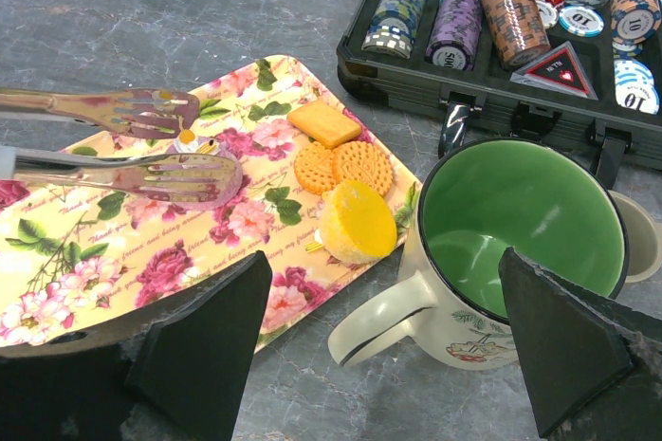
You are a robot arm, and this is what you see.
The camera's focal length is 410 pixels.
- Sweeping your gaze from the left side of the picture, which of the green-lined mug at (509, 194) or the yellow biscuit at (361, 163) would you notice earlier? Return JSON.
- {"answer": "the yellow biscuit"}
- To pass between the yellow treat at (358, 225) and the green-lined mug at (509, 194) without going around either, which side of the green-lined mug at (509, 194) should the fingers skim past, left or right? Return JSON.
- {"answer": "left"}
